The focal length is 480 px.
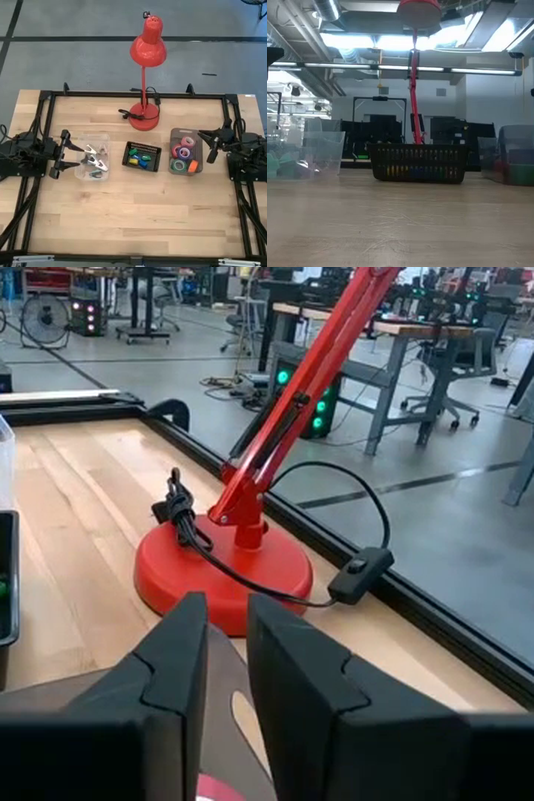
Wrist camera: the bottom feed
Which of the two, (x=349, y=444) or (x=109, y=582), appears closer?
(x=109, y=582)

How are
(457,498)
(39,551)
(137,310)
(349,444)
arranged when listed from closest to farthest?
(39,551) → (457,498) → (349,444) → (137,310)

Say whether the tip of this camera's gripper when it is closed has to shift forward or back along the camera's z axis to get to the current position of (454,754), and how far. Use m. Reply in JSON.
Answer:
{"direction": "back", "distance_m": 0.068}

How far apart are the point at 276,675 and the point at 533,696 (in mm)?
326

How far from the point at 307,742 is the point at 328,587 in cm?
33.8

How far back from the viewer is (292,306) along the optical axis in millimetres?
3620

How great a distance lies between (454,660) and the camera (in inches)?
14.91

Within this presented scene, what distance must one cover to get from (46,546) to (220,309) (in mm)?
6268

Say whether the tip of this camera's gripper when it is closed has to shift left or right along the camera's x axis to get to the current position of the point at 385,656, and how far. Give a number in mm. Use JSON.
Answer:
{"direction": "right", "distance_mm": 92}

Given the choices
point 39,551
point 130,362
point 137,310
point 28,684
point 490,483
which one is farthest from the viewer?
point 137,310

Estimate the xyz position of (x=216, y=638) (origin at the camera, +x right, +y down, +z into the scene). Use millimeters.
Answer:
(-38, 75, 347)

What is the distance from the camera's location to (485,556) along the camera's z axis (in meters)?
2.39

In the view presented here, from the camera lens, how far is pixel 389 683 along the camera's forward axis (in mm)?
70

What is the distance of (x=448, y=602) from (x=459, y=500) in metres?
1.10

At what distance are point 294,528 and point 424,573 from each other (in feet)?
5.83

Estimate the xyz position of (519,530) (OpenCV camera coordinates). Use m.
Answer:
(1.261, -0.020, 2.687)

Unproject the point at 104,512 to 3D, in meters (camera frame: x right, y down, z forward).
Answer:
(-0.170, -0.023, 0.484)

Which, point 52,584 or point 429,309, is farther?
point 429,309

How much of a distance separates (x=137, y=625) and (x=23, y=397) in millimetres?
590

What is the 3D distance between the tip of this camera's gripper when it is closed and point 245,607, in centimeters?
24.1

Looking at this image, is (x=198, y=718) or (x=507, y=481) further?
(x=507, y=481)

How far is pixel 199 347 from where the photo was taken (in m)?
5.43

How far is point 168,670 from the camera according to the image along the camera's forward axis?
0.07m

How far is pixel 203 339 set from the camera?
5.70m

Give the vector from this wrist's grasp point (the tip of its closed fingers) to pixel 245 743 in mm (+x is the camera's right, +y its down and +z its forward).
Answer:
(-5, 102, 167)

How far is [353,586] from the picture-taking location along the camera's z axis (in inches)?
15.82

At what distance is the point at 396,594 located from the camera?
419mm
